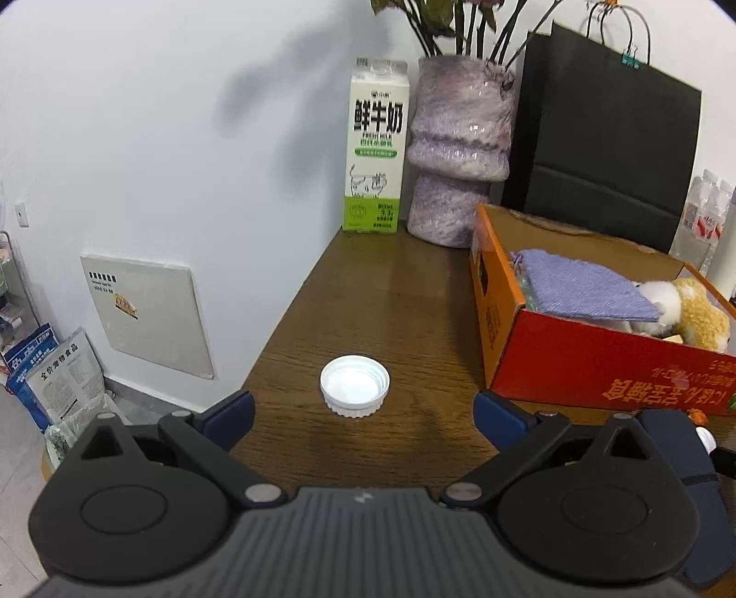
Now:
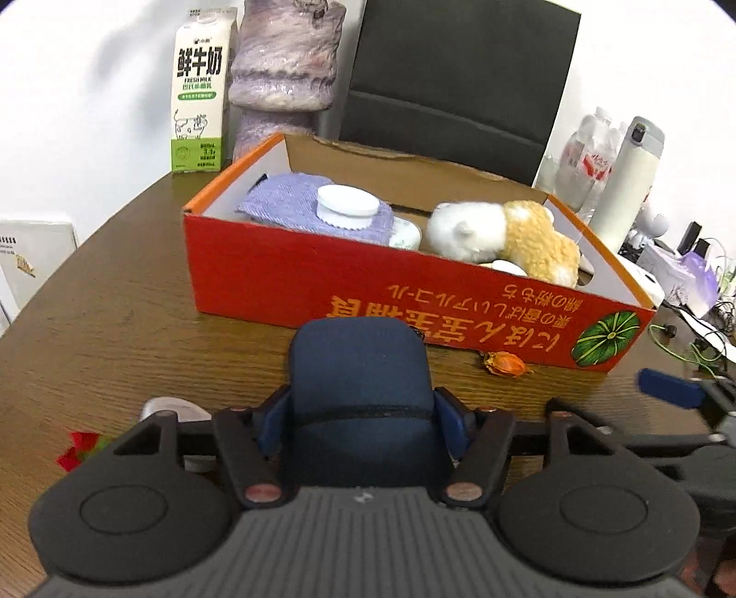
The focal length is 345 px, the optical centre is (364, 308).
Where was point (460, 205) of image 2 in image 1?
[646, 284]
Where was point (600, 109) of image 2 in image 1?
[708, 171]
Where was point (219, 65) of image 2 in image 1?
[399, 123]
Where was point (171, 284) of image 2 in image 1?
[439, 365]
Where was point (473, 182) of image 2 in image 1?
[633, 255]
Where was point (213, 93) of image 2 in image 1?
[394, 152]
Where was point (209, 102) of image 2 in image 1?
[390, 161]
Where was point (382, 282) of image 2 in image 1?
[651, 366]
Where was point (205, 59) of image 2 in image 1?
[385, 114]
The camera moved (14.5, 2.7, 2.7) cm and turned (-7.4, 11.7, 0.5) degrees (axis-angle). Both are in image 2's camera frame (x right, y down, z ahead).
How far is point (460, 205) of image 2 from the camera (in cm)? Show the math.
In image 1: (646, 284)
Lens distortion: too large to triangulate
Estimated depth ≈ 27.6 cm
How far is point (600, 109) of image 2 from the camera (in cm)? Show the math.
In image 1: (708, 171)
Lens distortion: too large to triangulate
Estimated depth ≈ 38.4 cm
